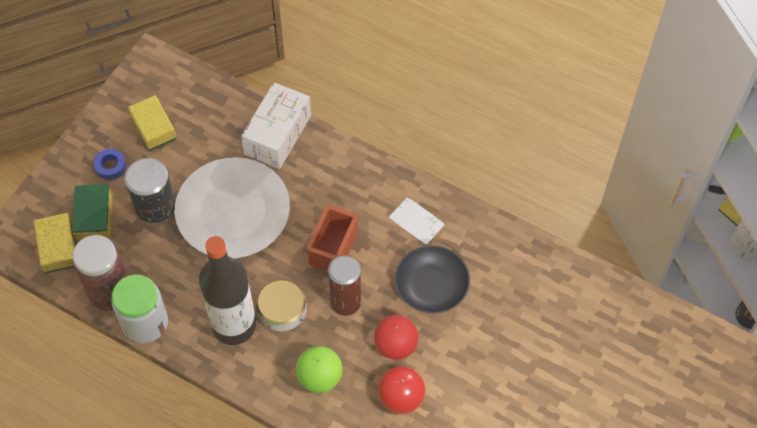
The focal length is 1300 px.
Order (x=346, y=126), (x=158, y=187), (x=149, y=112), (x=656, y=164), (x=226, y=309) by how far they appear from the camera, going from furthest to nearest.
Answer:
(x=346, y=126), (x=656, y=164), (x=149, y=112), (x=158, y=187), (x=226, y=309)

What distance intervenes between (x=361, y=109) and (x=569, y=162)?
568 millimetres

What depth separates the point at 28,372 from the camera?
313.1 centimetres

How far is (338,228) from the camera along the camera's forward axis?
2.307 m

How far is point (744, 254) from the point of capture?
2803 mm

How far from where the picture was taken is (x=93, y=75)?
327.2cm

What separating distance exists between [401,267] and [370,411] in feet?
0.850

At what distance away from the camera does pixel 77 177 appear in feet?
7.735

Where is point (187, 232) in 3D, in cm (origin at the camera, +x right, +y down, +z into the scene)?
(-33.7, 3.2, 228.9)

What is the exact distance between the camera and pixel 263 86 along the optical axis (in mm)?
3524

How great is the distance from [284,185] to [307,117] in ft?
0.492

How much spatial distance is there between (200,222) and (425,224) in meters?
0.399

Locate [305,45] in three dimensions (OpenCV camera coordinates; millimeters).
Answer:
(-200, -466, 3589)

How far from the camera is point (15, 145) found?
3389 millimetres

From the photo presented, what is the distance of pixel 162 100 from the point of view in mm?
2437

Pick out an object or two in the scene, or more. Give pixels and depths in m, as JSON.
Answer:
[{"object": "sponge", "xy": [152, 123], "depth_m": 2.371}, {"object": "jar", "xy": [139, 308], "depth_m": 2.108}]

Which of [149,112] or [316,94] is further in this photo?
[316,94]

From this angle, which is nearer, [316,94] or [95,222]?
[95,222]
